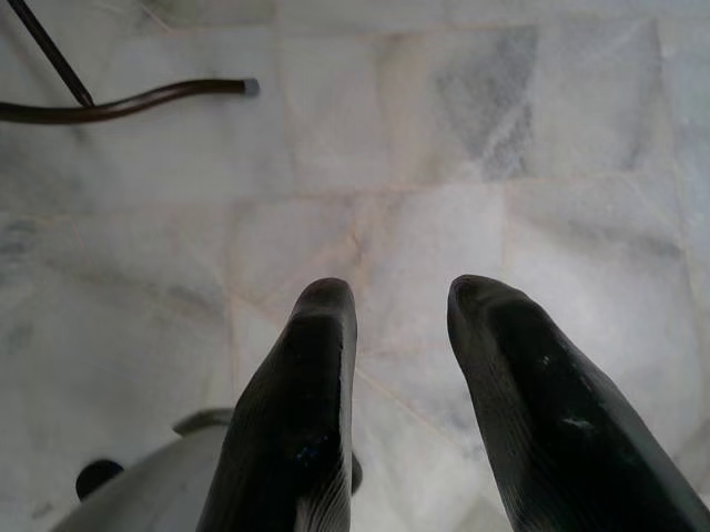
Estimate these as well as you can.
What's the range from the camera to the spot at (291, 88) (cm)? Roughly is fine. 72cm.
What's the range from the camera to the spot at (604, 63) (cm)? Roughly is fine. 71cm.
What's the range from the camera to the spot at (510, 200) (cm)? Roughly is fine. 68cm.
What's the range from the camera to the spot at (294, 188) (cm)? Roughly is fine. 70cm.
